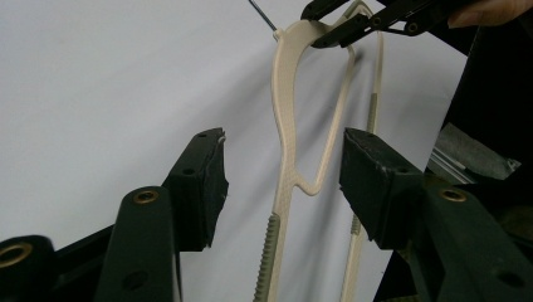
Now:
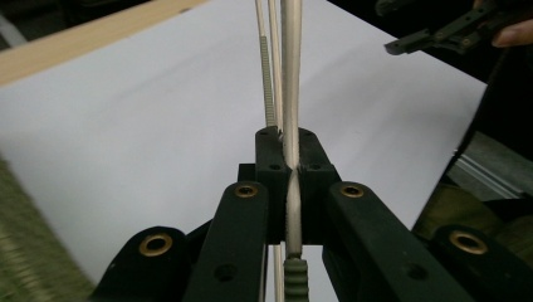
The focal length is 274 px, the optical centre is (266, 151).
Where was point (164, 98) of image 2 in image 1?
[58, 52]
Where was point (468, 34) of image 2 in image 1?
moved
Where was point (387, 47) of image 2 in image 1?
moved
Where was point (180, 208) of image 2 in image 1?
[74, 223]
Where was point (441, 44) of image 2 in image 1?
moved
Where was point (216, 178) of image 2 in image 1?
[138, 172]
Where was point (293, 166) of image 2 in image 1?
moved
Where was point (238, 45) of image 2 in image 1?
out of view
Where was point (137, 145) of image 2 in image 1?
[3, 123]
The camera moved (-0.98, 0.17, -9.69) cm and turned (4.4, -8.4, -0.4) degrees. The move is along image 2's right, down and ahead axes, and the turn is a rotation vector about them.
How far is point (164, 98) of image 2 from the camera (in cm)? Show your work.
Same point in image 1: (58, 52)
Lens distortion: small
Without the rotation = (58, 52) rotated by (-4.4, 8.4, 0.4) degrees = (120, 82)
Parallax in x = 120 - 164 = -44 px
Pixels from centre = 120 - 266 = -146 px
Depth = (focal length · move right - pixels from centre · move ahead) / parallax = (274 · (-0.98) - (-146) · (-9.69)) / (-44) = (-268.52 - 1414.74) / (-44) = -1683.26 / (-44) = 38.3 cm
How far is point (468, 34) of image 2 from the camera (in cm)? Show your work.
Same point in image 1: it moved, so can't triangulate
Estimated depth ≈ 24.2 cm
